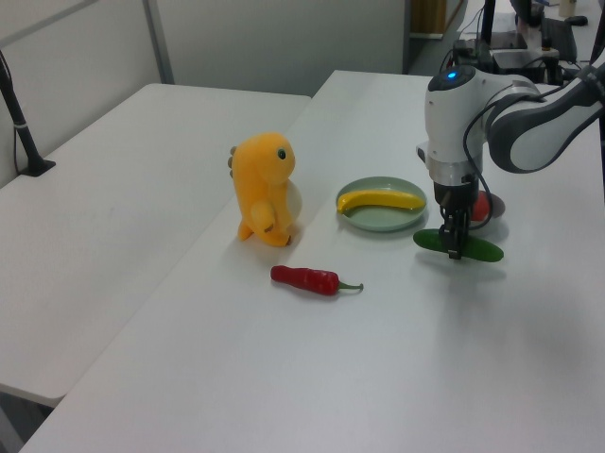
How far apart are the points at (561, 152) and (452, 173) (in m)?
0.168
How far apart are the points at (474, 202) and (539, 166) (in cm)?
17.6
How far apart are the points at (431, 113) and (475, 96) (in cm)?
6.7
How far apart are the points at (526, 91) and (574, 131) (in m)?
0.099
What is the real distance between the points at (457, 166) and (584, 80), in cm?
22.2
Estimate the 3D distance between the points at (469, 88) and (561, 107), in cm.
13.2
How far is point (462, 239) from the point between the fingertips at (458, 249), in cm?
2.5
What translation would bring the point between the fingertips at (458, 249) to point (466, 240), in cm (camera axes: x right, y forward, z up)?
1.7, 0.9, 1.8
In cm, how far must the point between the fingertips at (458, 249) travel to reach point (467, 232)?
3.6
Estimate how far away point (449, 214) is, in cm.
99.4
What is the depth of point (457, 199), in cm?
96.8
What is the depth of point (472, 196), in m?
0.971
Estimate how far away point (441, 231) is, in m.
0.989
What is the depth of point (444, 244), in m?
1.018
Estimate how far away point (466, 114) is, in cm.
86.3
